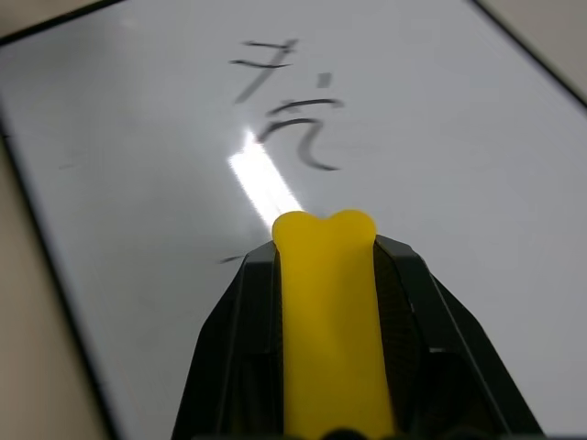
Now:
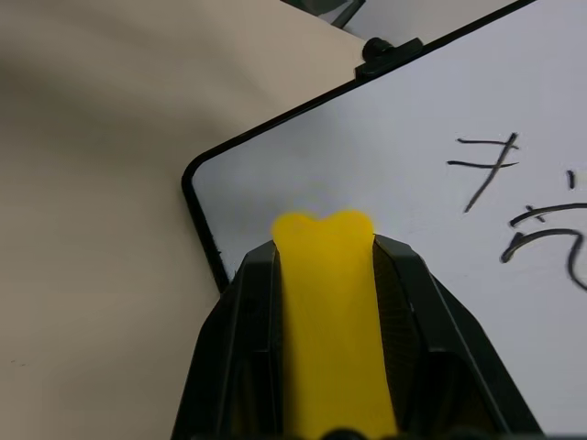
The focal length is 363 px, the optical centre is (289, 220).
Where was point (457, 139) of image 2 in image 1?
[245, 42]
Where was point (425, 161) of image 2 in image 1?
[213, 59]
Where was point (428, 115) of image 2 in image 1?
[225, 17]
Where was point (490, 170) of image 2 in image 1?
[265, 69]
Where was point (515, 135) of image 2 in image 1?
[295, 41]
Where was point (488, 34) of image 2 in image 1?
out of view
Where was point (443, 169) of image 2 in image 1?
[227, 66]
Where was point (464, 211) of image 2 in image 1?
[236, 102]
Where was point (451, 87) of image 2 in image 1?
out of view
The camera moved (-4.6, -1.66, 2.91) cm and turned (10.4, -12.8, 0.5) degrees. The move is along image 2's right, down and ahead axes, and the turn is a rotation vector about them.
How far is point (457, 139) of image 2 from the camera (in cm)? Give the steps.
Match in image 1: (245, 42)
Lens distortion: small
Without the rotation = (245, 42) rotated by (-10.4, 12.8, -0.5) degrees = (326, 118)
Shift in x = 326 − 457 = -131 px
Pixels from centre = 326 − 289 = 37 px
Depth = (focal length × move right − pixels from centre × move ahead) ÷ shift = (363 × (-4.6) − 37 × 2.91) ÷ (-131) = (-1669.8 − 107.67) ÷ (-131) = -1777.47 ÷ (-131) = 13.6 cm
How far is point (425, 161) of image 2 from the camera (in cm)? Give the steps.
Match in image 1: (213, 59)
Lens distortion: small
Without the rotation = (213, 59) rotated by (-10.4, 12.8, -0.5) degrees = (296, 136)
Shift in x = 296 − 425 = -129 px
Pixels from centre = 296 − 289 = 7 px
Depth = (focal length × move right − pixels from centre × move ahead) ÷ shift = (363 × (-4.6) − 7 × 2.91) ÷ (-129) = (-1669.8 − 20.37) ÷ (-129) = -1690.17 ÷ (-129) = 13.1 cm
